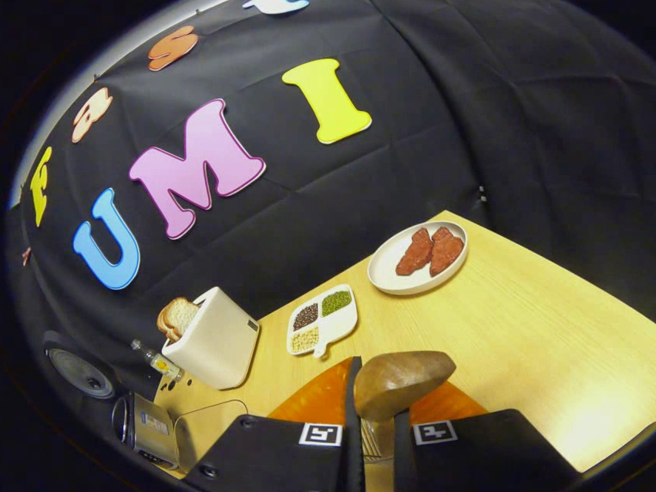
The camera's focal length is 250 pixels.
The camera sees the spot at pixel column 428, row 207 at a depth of 694 mm.
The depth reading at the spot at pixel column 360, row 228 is 682 mm.
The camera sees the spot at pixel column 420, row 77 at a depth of 561 mm.
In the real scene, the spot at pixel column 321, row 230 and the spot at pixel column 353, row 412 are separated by 601 mm, point to point.
